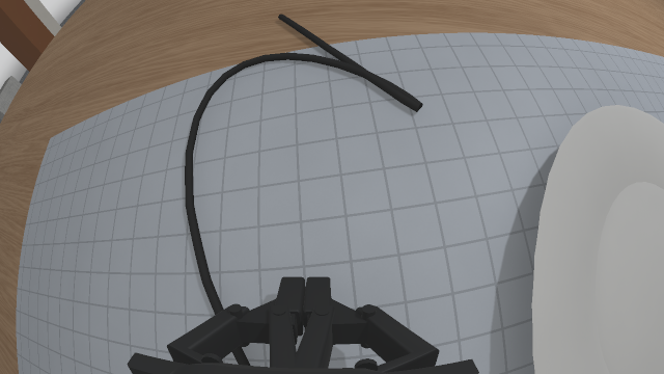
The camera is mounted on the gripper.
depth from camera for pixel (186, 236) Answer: 135 millimetres.
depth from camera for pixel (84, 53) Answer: 264 millimetres.
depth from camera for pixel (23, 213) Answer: 169 millimetres.
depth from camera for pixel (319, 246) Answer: 125 millimetres.
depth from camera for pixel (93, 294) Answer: 128 millimetres.
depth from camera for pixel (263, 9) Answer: 209 millimetres.
